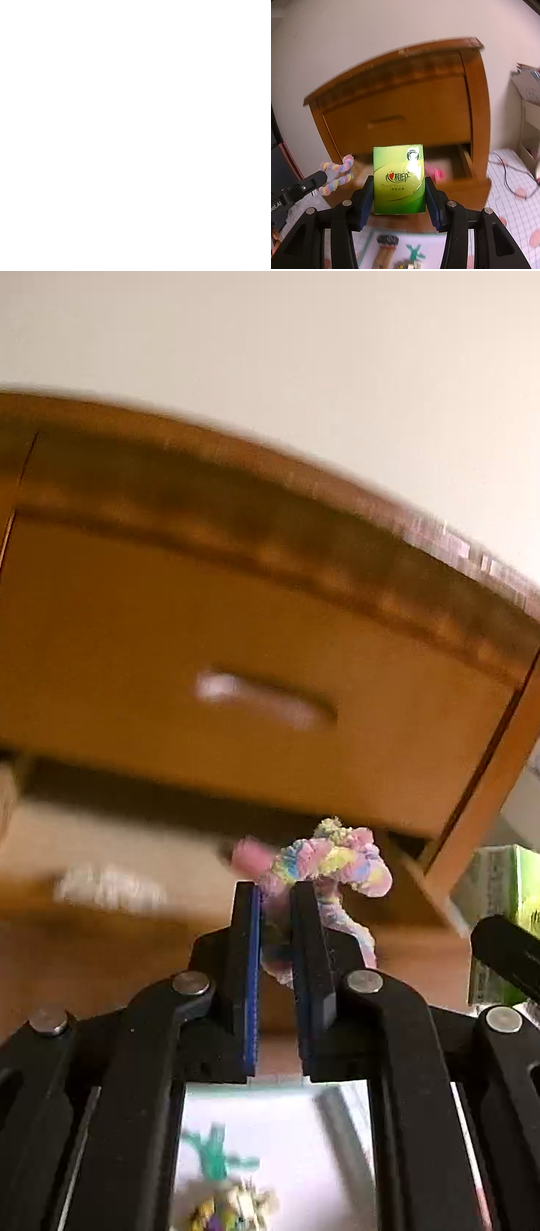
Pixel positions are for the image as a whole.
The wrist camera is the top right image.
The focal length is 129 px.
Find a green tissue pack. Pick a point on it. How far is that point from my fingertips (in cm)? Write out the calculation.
Where the fingertips would meet: at (398, 178), depth ≈ 12.9 cm
Green tissue pack: at (399, 178), depth ≈ 10.2 cm
Forward = object depth − fingertip depth = 10.2 − 12.9 = -2.7 cm
Right of the fingertips ≈ 0.1 cm
Down from the fingertips ≈ -0.7 cm
Total distance = √(forward² + right² + down²) = √((-2.7)² + 0.1² + (-0.7)²) = 2.8 cm
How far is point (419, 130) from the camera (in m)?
0.295
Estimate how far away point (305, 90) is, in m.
0.728
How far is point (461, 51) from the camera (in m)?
0.177
